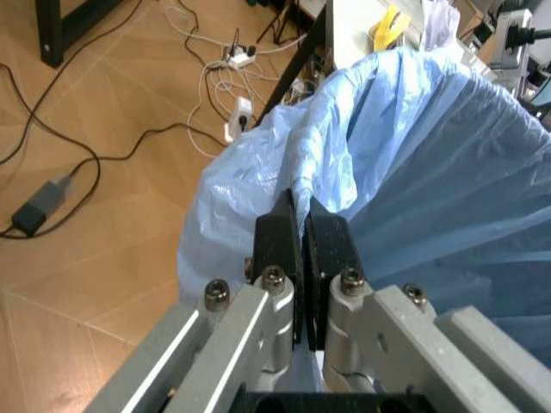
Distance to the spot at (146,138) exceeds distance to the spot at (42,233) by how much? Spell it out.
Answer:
Thirteen inches
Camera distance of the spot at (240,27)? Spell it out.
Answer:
Seventy-four inches
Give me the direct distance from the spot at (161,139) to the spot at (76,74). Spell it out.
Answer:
Fourteen inches
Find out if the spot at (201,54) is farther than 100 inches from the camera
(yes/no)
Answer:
No
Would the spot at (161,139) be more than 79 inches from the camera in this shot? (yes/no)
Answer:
No
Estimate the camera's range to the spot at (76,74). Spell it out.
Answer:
Forty-two inches
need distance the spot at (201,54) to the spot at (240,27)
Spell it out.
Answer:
Nineteen inches
